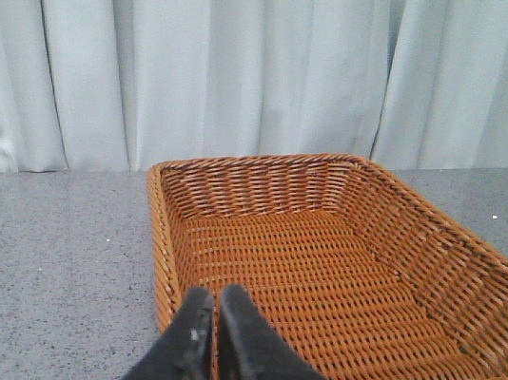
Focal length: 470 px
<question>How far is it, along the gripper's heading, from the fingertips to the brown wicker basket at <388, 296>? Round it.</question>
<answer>9 in.</answer>
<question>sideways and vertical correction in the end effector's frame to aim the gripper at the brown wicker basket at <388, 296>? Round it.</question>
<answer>6 in right and 5 in down.</answer>
